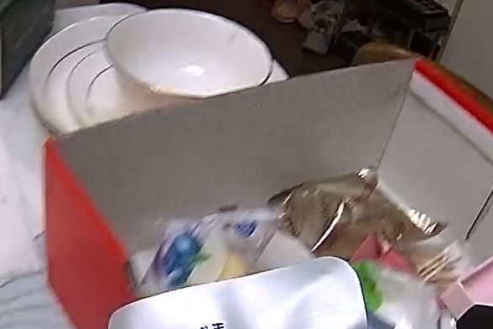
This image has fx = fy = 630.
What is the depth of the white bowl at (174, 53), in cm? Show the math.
True span ≈ 11.6 cm
Edges: (106, 46), (272, 61)
Span in the image = √((272 − 106)² + (61 − 46)²) = 167 px
Distance from the camera = focal length × true span ÷ span in the image = 630 × 11.6 ÷ 167 = 43.8 cm
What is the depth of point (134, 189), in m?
0.355
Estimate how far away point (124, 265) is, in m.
0.252
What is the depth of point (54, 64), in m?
0.458
